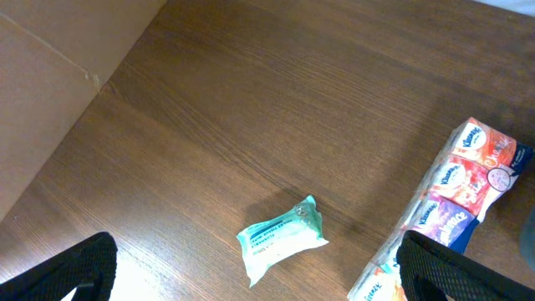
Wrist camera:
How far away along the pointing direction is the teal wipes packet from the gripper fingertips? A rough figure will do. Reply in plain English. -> Approximately 0.19 m.
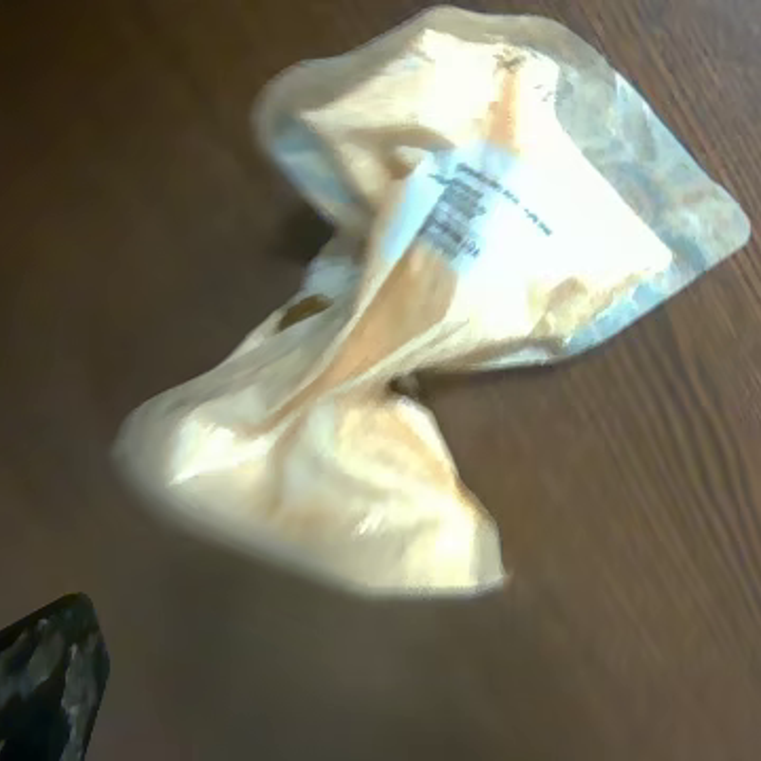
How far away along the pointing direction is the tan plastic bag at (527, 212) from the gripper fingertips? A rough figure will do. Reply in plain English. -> Approximately 0.11 m.
